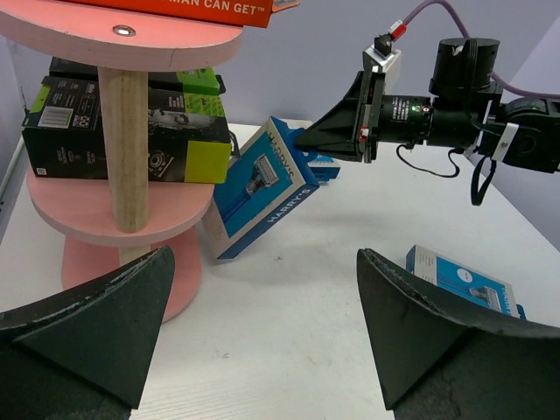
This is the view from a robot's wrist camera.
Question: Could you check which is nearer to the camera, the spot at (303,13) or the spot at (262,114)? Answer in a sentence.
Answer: In this photo, of the spot at (303,13) and the spot at (262,114), the one closer to the camera is the spot at (303,13).

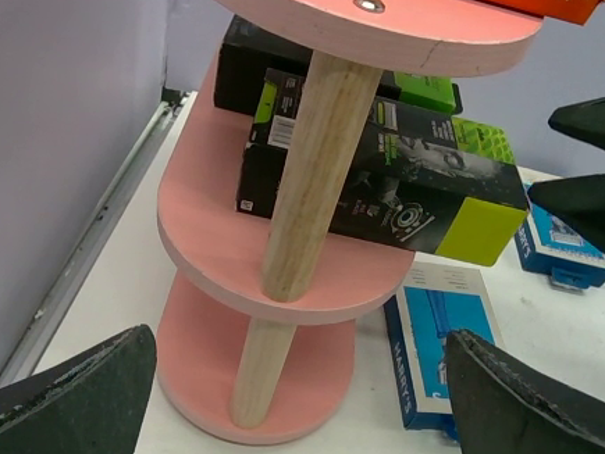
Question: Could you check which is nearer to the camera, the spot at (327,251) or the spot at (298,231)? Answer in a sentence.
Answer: In this photo, of the spot at (327,251) and the spot at (298,231), the one closer to the camera is the spot at (298,231).

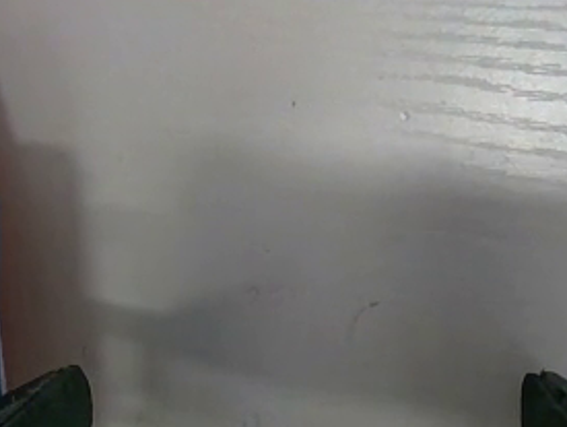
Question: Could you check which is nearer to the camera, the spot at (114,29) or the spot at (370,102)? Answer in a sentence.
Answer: In this photo, of the spot at (114,29) and the spot at (370,102), the one closer to the camera is the spot at (370,102).

